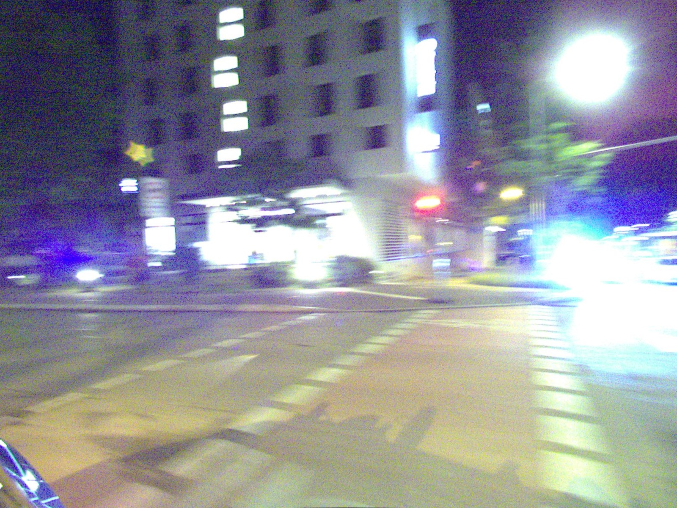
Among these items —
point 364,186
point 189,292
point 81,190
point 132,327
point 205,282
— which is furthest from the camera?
point 364,186

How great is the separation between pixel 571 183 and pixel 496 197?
4.83 meters

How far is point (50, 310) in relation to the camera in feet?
40.4

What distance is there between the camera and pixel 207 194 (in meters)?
24.1

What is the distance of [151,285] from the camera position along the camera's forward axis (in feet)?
56.9

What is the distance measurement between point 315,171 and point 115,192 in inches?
442

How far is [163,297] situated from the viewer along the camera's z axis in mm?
13320

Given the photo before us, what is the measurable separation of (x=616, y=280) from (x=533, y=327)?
19511 mm

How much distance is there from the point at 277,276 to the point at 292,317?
180 inches

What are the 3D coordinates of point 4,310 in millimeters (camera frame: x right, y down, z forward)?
(-9838, 1620, 12771)

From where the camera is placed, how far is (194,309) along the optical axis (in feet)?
36.7

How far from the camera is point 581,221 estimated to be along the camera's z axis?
28885 mm

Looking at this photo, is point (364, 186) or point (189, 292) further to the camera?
point (364, 186)

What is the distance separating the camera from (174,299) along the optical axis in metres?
12.9

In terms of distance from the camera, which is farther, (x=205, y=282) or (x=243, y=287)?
(x=205, y=282)

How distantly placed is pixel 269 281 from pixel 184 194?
17.2 m

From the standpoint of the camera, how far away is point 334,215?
29.4 metres

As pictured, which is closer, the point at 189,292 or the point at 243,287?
the point at 189,292

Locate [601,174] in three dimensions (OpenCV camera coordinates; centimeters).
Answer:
(1736, -511, 2735)

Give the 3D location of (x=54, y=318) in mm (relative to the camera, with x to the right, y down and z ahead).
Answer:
(-7109, 1574, 10810)

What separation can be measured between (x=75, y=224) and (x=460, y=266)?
40.4m

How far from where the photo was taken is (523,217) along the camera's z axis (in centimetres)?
2639

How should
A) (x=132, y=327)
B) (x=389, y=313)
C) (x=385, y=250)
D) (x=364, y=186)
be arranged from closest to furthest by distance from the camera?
(x=132, y=327) < (x=389, y=313) < (x=364, y=186) < (x=385, y=250)
